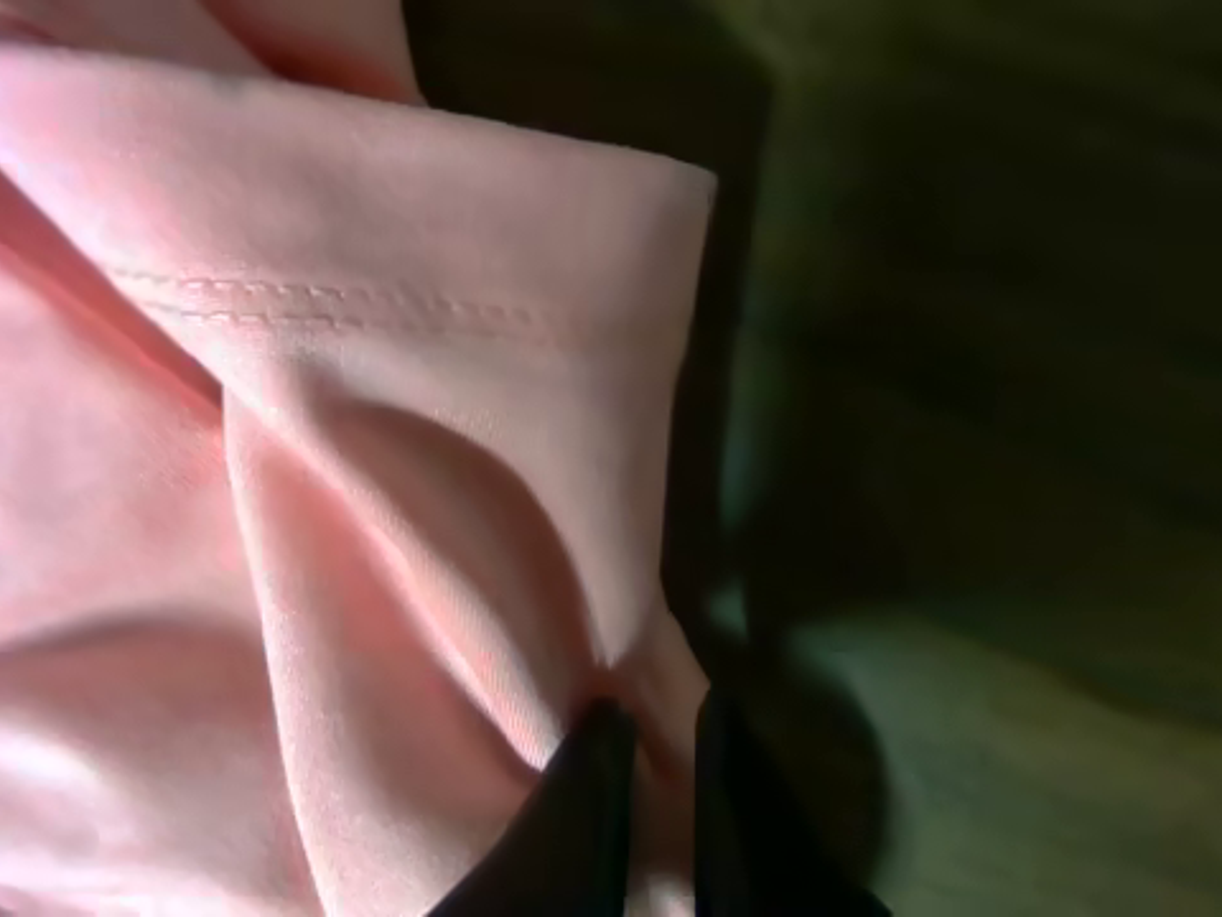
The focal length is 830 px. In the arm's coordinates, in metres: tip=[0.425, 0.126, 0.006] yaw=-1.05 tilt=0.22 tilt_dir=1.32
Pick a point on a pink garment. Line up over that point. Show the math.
Pink garment: at (271, 314)
Spot straight below the gripper: (667, 732)
Gap right in the picture ≈ -0.046 m
Gap up in the picture ≈ 0.049 m
Picture right, in the arm's axes = (cos(yaw), sin(yaw)) = (cos(-1.05), sin(-1.05)) = (0.498, -0.867)
Picture up, in the arm's axes = (-sin(yaw), cos(yaw)) = (0.867, 0.498)
Move = gap right × picture right + gap up × picture up = -0.046 × (0.498, -0.867) + 0.049 × (0.867, 0.498) = (0.020, 0.064) m
Target = tip + move = (0.425, 0.126) + (0.020, 0.064) = (0.445, 0.190) m
Distance to move = √(0.020² + 0.064²) = 0.067 m
Lined up before moving (within 0.02 m)? 0.067 ≥ 0.02, so no
